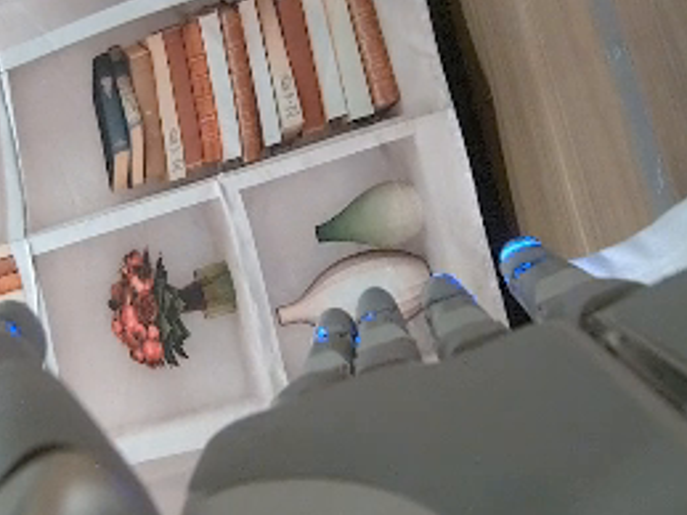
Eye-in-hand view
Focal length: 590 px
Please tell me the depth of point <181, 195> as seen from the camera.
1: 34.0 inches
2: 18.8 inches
2
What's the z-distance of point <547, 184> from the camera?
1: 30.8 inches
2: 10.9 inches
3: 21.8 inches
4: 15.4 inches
4
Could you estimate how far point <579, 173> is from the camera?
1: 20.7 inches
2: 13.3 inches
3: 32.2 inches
2
